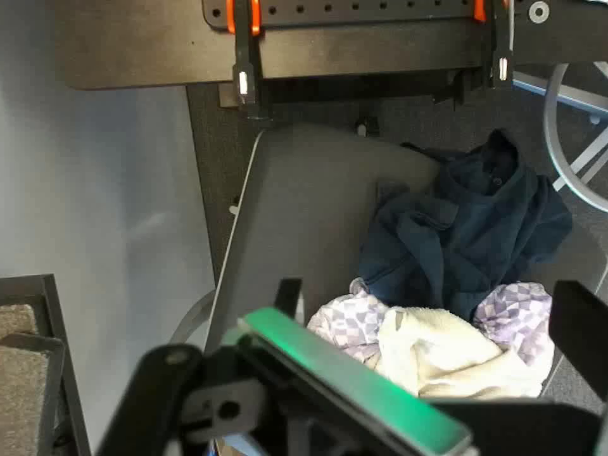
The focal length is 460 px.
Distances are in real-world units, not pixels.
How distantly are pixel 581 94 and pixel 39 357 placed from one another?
1.22 m

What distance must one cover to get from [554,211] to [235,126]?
0.92m

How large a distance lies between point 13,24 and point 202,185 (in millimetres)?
749

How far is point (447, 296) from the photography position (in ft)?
1.71

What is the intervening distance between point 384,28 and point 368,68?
0.04 meters

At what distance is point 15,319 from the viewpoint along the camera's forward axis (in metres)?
0.45

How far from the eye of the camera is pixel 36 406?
42.7 cm

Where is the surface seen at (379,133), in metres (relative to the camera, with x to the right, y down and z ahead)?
(0.212, -0.262, 1.284)

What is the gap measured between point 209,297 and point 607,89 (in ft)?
3.91

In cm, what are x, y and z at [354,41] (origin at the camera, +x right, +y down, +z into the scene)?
(4.9, -18.1, 44.9)

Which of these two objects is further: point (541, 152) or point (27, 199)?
point (541, 152)

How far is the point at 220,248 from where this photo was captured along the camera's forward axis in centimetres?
134.0

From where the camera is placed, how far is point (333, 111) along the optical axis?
4.183ft

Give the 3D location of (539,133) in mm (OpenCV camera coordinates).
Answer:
(660, -266, 1258)

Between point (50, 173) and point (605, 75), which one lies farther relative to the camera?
point (605, 75)

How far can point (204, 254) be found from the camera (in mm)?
1306

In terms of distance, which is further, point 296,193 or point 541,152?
point 541,152

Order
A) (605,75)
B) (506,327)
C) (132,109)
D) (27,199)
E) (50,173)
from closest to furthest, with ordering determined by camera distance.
(506,327), (27,199), (50,173), (132,109), (605,75)

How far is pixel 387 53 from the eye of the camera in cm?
45.0

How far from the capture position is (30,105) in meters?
0.59

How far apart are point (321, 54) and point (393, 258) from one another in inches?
9.35

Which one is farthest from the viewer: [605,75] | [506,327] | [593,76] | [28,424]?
[593,76]

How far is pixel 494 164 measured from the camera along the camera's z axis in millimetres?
580
